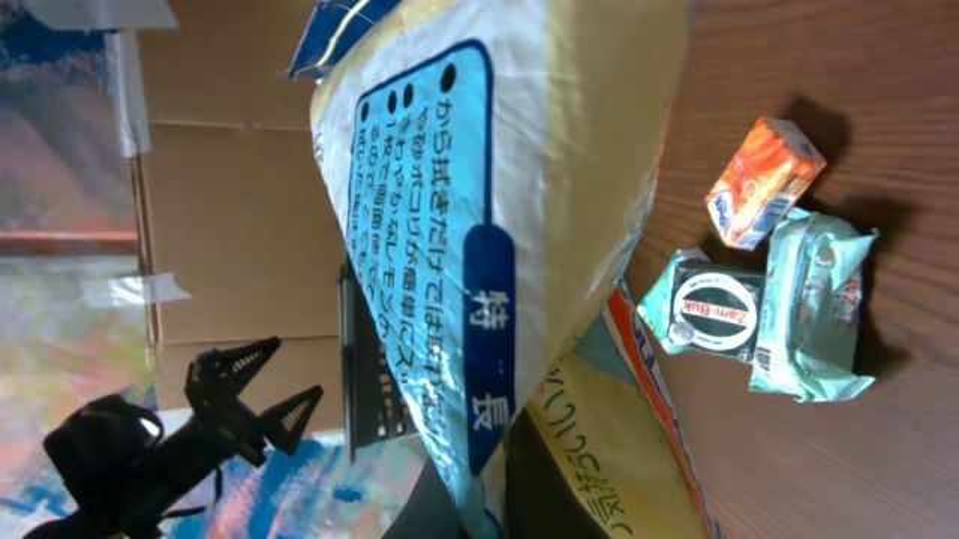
narrower than 0.02 m, the orange packet located at (776,163)? Return JSON. Answer: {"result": false}
